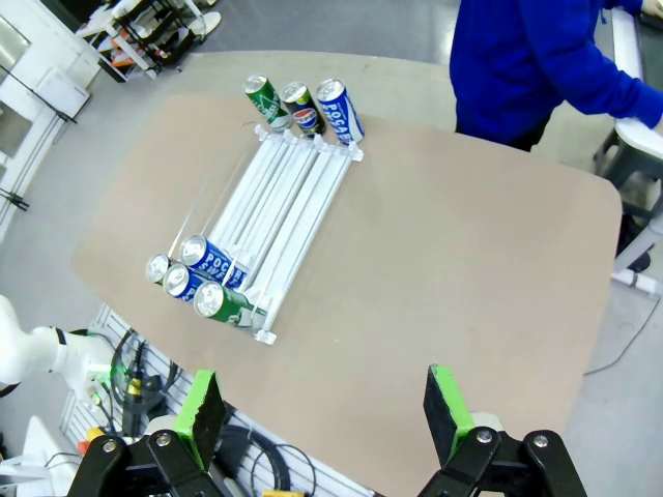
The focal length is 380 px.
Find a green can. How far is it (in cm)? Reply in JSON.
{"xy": [218, 302], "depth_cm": 50.3}
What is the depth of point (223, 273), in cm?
59.4
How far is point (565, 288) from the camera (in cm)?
48.4
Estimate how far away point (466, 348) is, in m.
0.509
